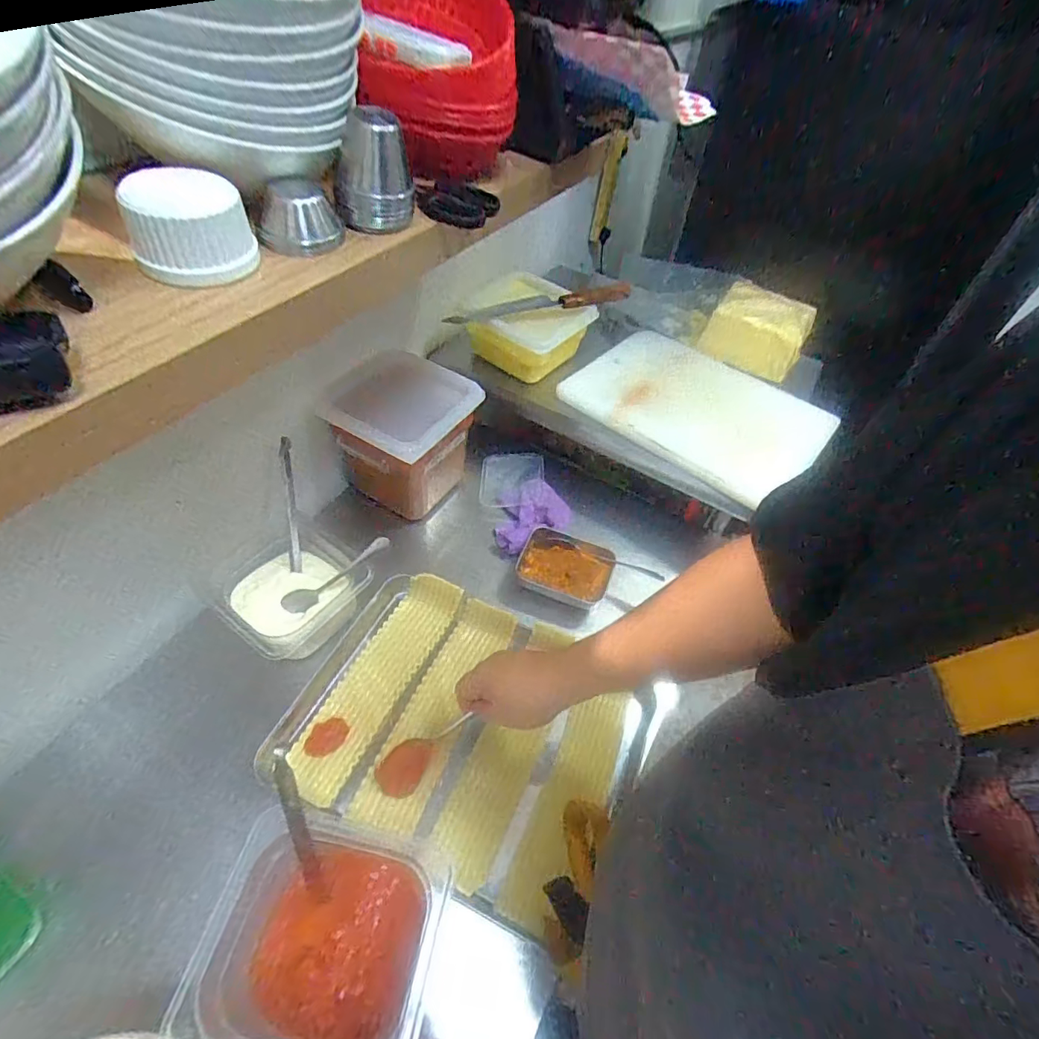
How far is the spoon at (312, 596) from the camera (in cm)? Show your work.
Edge pixels: (283, 609), (390, 542)
True size across the line of sight ≈ 16.7 cm
Apparent size = √((390 - 283)² + (609 - 542)²) = 126 px
Focal length ≈ 520 px
Depth = focal length × true size / apparent size = 520 × 16.7 / 126 = 68.9 cm
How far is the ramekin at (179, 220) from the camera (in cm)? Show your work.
Edge pixels: (124, 227), (251, 227)
True size across the line of sight ≈ 8.4 cm
Apparent size = 251 - 124 = 127 px
Depth = focal length × true size / apparent size = 520 × 8.4 / 127 = 34.4 cm
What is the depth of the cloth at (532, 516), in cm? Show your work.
Edge pixels: (495, 543), (567, 503)
True size across the line of sight ≈ 13.5 cm
Apparent size = √((567 - 495)² + (543 - 503)²) = 82 px
Depth = focal length × true size / apparent size = 520 × 13.5 / 82 = 85.6 cm
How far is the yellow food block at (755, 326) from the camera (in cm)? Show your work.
Edge pixels: (713, 310), (802, 349)
True size across the line of sight ≈ 19.4 cm
Apparent size = √((802 - 713)² + (349 - 310)²) = 97 px
Depth = focal length × true size / apparent size = 520 × 19.4 / 97 = 104.0 cm
